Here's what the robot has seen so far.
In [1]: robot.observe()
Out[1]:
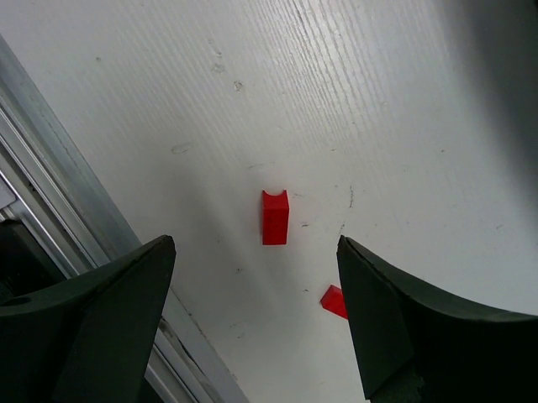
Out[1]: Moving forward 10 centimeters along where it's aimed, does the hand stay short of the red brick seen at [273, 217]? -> no
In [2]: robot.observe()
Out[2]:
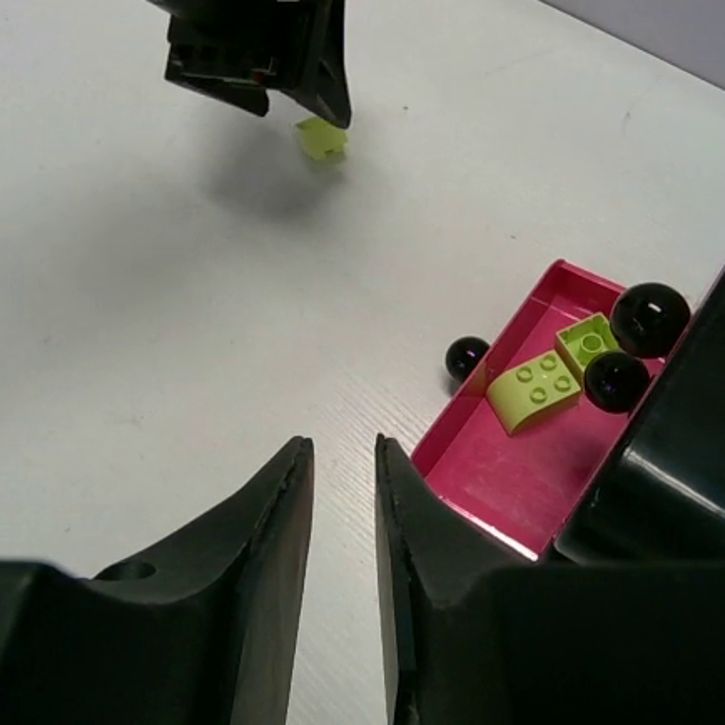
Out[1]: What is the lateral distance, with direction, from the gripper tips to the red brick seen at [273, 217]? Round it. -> Roughly 1 centimeter to the right for the red brick seen at [273, 217].
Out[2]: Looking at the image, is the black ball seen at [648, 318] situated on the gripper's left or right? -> Right for the black ball seen at [648, 318].
